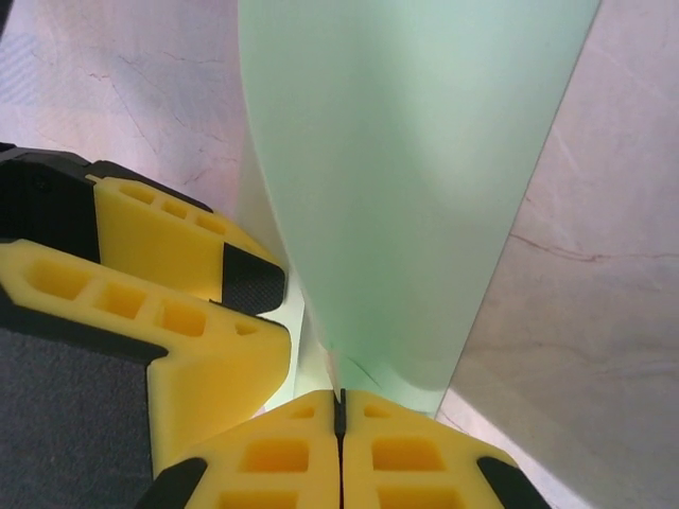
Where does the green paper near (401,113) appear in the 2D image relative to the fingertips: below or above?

above

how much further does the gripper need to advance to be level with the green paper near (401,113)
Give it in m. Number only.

0.035

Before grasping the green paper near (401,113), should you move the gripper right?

yes

